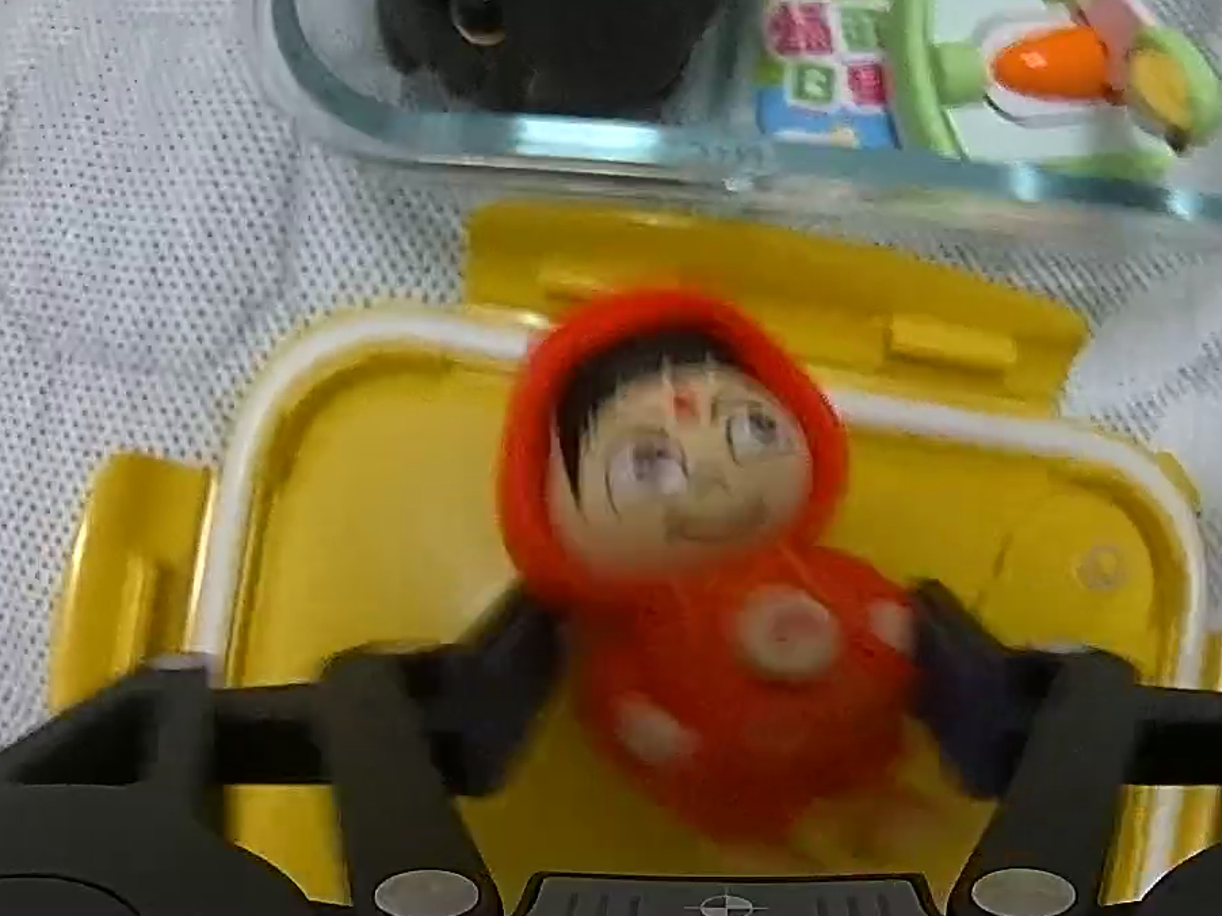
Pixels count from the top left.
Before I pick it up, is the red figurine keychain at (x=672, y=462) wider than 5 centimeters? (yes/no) no
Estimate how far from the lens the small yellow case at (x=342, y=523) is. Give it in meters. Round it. It's about 0.16 meters away.
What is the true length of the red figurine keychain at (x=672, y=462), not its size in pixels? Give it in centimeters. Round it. I'd put the red figurine keychain at (x=672, y=462) at 7 centimeters.
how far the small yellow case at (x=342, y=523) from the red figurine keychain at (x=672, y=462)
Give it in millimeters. Around 73 millimeters.
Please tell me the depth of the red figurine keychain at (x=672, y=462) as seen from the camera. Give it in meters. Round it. About 0.13 meters.
